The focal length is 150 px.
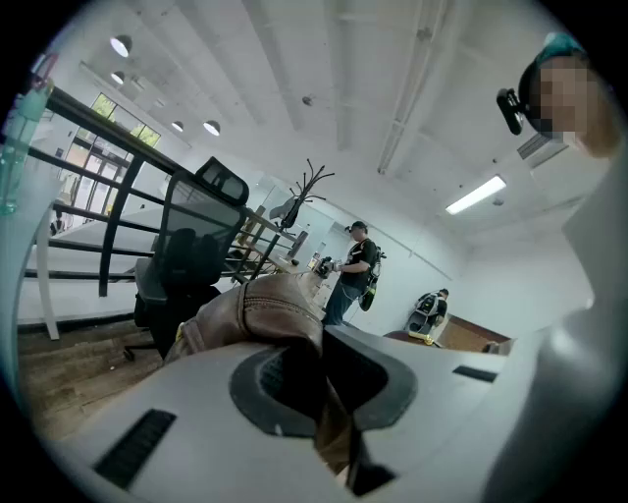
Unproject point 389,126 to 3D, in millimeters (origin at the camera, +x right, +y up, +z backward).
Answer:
(1241, 2137, -1900)

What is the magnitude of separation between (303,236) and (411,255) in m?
2.44

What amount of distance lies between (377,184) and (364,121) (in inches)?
55.49

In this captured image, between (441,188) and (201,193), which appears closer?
(201,193)

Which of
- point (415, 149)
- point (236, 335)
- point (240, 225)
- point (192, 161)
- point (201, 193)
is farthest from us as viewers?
point (192, 161)

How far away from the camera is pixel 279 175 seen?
144.63 inches

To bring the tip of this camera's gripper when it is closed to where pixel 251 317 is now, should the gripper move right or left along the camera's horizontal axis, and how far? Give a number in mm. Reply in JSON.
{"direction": "left", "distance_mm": 53}

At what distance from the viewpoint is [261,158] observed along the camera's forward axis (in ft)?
12.17

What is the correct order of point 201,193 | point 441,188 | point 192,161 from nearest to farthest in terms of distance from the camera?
point 201,193 < point 441,188 < point 192,161

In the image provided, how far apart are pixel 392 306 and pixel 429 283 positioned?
99.9cm

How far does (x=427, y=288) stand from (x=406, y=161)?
275.6cm

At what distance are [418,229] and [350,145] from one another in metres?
2.54

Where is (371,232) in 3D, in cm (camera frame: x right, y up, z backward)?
(123.9, 44.4, -315.8)

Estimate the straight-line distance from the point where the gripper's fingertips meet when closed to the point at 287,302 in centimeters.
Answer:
3.4

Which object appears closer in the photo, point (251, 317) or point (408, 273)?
point (251, 317)

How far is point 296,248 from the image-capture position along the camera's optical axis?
3167mm

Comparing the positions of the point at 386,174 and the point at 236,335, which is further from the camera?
the point at 386,174

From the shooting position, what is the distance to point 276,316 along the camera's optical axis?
9.4 centimetres

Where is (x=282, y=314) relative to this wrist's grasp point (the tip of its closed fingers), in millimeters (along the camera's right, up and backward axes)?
(-31, 11, 15)

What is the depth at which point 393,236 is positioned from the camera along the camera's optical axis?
304.7 cm

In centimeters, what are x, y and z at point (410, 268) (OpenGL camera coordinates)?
(209.6, -36.3, -293.3)

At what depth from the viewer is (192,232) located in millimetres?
637

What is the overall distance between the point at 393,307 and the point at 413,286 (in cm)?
63.5

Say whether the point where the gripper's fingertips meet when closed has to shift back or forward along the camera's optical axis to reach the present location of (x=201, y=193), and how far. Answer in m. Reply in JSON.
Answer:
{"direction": "forward", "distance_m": 0.510}

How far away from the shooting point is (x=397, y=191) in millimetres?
3055

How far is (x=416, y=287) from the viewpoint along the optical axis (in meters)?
2.87

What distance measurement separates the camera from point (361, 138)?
8.751 feet
